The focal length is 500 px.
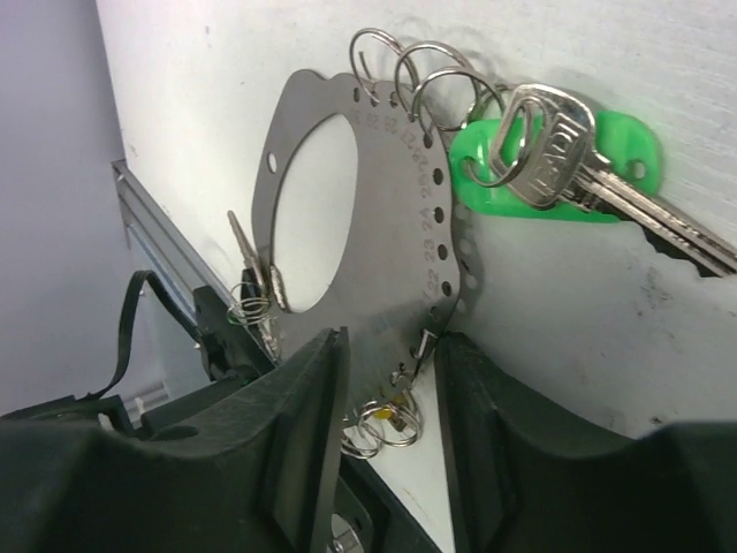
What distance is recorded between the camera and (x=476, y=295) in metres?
0.137

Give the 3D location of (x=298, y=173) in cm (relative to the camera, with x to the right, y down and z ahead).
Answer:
(-2.7, -4.0, 19.8)

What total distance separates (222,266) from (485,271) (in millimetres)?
213

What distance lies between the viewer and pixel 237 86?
0.723 ft

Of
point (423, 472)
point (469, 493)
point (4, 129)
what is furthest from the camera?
point (4, 129)

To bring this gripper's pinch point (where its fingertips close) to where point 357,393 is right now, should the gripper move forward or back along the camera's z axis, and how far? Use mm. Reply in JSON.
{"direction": "forward", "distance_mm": 51}

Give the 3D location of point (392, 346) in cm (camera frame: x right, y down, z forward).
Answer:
(0.8, 2.4, 16.9)

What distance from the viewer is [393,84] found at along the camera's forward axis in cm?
13.3

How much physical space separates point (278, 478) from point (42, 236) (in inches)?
18.24

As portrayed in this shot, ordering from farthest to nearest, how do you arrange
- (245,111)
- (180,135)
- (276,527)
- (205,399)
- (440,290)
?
(180,135) → (205,399) → (245,111) → (440,290) → (276,527)

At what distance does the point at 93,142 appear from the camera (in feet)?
1.421

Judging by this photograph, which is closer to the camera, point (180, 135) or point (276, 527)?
point (276, 527)

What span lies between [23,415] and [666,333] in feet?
0.865

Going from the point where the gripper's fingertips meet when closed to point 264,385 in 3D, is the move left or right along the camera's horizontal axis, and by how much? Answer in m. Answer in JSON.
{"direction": "left", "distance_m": 0.027}

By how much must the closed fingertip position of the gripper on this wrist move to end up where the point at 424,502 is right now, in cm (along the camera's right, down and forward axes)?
(1.5, 7.1, 4.5)

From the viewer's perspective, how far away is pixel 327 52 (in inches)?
6.30

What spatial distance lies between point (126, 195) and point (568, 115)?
441 millimetres

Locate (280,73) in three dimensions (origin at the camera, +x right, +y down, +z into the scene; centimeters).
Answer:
(-3.2, -7.6, 18.8)

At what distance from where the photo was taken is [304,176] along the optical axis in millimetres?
196

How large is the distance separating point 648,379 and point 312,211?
0.441 feet

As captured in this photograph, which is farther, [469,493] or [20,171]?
[20,171]

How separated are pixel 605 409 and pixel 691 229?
48 mm

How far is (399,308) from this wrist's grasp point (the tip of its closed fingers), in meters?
0.014

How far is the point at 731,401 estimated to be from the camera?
0.089 m

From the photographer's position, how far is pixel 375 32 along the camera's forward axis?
13.6 centimetres

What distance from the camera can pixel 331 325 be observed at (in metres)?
0.208

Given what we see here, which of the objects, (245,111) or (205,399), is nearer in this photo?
(245,111)
